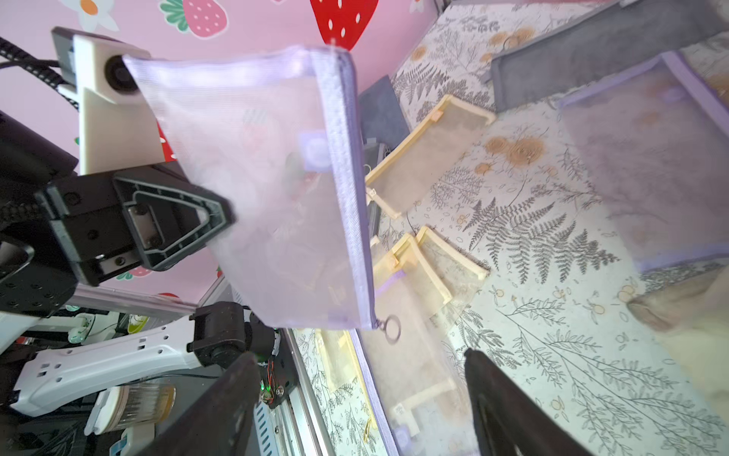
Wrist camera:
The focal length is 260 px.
Query: Gripper needs to go left or right to reach the fern-print table cloth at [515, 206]?
Result: With the gripper as reference, the fern-print table cloth sits to the right.
Query: How far should I advance the hand so its fingertips are level with the fern-print table cloth? In cm, please.
Result: The gripper's remaining advance to be level with the fern-print table cloth is 25.1 cm.
